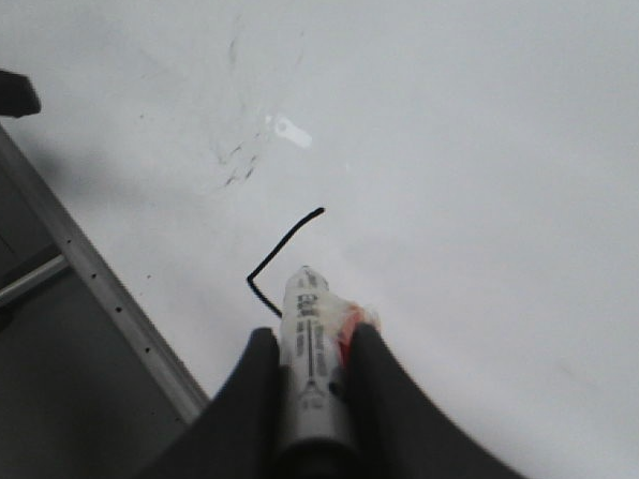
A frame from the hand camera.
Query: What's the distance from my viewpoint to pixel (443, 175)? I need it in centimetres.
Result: 21.0 centimetres
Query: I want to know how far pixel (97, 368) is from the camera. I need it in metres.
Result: 1.141 metres
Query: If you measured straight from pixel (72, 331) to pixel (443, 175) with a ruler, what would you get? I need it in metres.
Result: 1.168 metres
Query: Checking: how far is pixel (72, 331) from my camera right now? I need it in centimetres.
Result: 118.4 centimetres
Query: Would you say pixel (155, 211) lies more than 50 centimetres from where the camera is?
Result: no
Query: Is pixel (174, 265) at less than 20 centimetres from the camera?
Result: no
